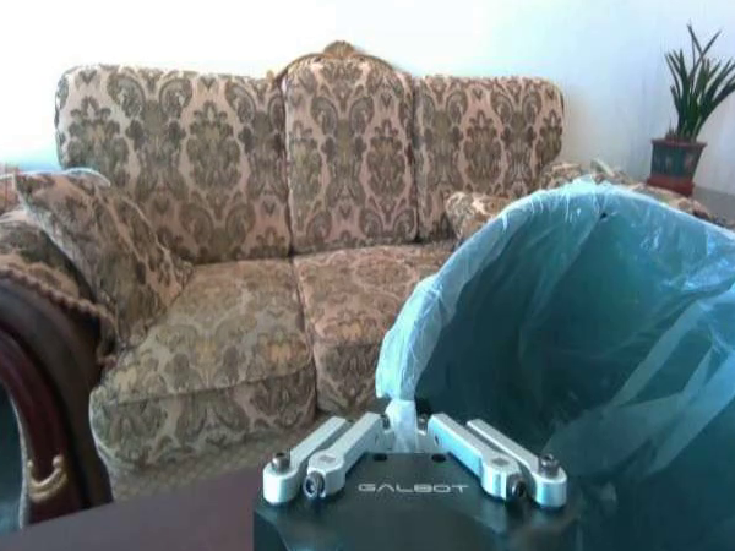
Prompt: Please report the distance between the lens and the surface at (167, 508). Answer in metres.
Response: Roughly 0.610m

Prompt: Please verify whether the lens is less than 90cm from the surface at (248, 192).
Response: No

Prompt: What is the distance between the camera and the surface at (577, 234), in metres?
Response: Roughly 0.245m

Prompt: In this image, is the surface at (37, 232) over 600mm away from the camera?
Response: Yes

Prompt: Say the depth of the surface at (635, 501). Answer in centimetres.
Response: Roughly 27.0cm

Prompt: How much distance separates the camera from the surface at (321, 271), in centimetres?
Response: Roughly 143.1cm

